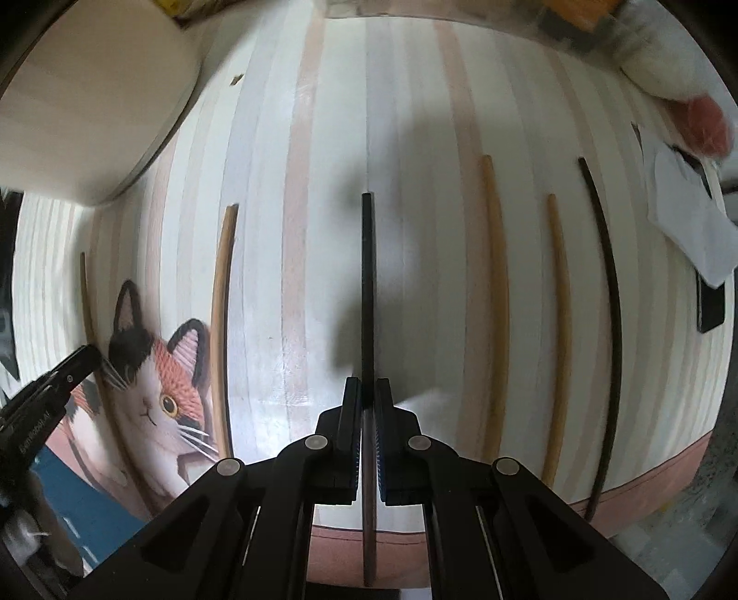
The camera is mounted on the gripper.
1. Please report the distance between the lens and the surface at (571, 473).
14.5 centimetres
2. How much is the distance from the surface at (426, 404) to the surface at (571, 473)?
13.3 centimetres
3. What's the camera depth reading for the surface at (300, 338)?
16.5 centimetres
